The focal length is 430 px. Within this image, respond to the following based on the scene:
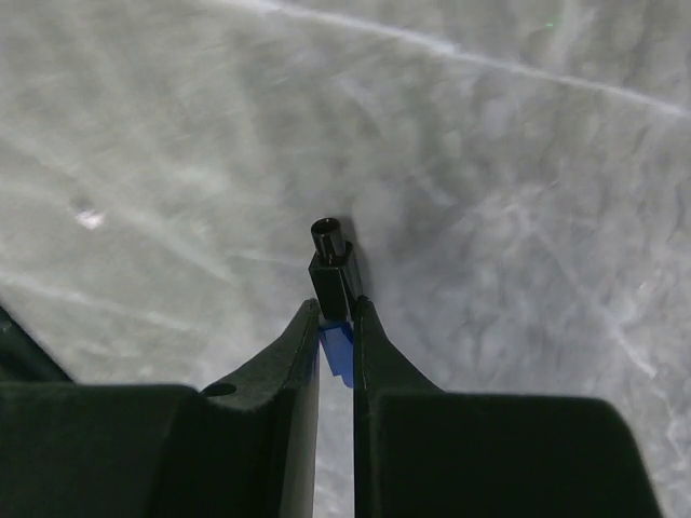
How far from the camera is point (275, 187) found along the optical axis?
126mm

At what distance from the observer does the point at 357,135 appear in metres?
0.11

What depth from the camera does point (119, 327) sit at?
18.4cm

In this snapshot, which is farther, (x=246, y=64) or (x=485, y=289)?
(x=485, y=289)

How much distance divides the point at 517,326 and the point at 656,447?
0.331 ft

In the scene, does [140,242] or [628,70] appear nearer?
[628,70]

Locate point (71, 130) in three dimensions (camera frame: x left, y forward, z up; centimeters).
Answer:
(8.3, 12.4, 3.7)

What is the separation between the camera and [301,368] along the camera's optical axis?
87 millimetres

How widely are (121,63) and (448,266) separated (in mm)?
108

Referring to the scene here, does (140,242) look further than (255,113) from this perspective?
Yes

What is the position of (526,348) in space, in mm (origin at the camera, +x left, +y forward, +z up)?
(-63, 155, -33)

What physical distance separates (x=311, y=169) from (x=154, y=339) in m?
0.12

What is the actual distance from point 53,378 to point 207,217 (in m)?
0.16

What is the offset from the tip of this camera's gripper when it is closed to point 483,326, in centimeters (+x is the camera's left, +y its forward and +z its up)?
(-5.1, 0.2, -0.6)

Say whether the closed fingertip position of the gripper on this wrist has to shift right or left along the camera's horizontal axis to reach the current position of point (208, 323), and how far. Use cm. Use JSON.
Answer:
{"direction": "left", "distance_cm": 5.4}

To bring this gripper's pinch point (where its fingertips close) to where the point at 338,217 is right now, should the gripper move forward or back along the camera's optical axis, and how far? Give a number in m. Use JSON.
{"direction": "back", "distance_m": 0.019}

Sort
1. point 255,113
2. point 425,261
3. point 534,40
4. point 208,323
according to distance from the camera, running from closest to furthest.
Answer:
1. point 534,40
2. point 255,113
3. point 425,261
4. point 208,323

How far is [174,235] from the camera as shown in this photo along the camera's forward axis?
14.5cm

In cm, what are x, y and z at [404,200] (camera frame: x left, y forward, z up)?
(-1.5, 12.3, 1.6)

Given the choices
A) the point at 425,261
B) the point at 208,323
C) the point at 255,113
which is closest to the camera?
the point at 255,113

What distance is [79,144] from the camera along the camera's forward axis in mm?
127

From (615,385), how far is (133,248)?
0.19 metres

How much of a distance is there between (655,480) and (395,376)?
19.9 cm

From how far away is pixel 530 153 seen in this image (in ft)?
0.36

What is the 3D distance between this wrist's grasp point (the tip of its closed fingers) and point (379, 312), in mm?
16

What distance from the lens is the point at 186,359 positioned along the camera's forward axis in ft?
0.63

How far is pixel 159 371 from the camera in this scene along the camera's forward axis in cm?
20.3
